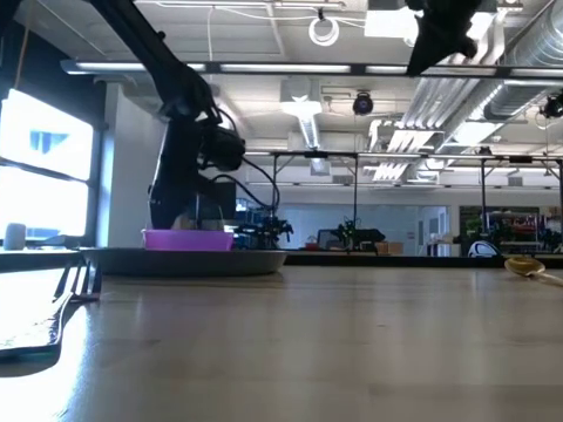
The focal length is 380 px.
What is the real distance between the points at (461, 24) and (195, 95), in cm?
41.6
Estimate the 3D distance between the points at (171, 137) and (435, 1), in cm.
43.4
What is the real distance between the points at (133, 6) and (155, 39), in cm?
4.9
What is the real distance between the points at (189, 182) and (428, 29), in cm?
42.8
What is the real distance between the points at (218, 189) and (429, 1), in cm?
42.3
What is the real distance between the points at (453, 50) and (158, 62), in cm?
44.2
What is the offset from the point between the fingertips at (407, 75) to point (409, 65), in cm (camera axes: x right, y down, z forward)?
0.2, -1.2, -1.0
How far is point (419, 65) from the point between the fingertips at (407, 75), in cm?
2.5
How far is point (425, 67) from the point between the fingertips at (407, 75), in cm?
2.7
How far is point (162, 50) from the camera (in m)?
0.595
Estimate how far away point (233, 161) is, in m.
0.697
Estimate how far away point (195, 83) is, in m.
0.625
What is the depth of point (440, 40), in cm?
50.8
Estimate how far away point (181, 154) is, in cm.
61.3
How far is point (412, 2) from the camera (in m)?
0.563
